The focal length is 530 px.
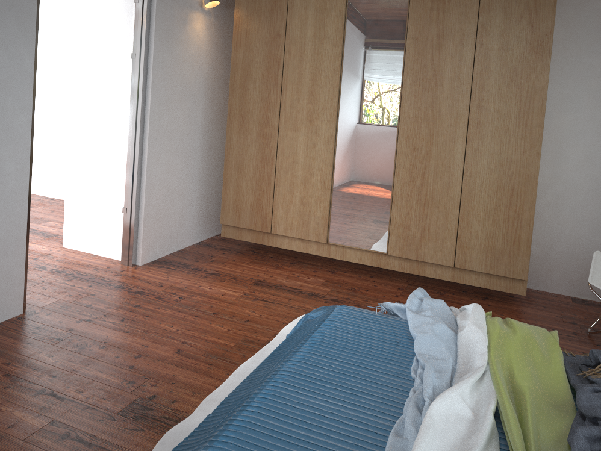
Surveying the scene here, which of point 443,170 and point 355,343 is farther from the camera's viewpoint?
point 443,170

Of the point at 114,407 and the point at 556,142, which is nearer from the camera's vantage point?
the point at 114,407

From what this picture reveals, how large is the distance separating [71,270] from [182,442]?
2.24 meters

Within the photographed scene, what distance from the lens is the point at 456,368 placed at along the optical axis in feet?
6.57

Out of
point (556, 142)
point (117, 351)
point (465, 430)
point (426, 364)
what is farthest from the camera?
point (556, 142)

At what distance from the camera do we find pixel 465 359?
2.05m

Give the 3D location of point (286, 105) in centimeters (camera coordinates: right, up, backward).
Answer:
(-10, 86, -374)

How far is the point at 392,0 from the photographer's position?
3318mm

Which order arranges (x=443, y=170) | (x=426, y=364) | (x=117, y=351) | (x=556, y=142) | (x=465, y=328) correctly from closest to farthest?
(x=426, y=364) → (x=465, y=328) → (x=117, y=351) → (x=443, y=170) → (x=556, y=142)

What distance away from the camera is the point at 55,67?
5.25 metres

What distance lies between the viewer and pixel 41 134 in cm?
547

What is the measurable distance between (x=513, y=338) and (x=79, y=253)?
3.02 metres

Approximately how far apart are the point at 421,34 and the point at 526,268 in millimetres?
1619

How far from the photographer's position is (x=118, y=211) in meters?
3.76

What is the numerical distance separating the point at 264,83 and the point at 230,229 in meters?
1.17

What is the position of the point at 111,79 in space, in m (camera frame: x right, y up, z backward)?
(-1.33, 1.02, -3.58)

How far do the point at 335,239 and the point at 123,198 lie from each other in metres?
1.52

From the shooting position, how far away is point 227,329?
2.92m

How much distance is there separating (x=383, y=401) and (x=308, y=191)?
2.16m

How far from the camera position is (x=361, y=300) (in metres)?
3.46

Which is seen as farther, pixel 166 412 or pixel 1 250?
pixel 1 250

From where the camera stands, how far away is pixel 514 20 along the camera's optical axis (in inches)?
121

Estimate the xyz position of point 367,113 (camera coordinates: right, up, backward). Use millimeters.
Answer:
(462, 763, -3537)
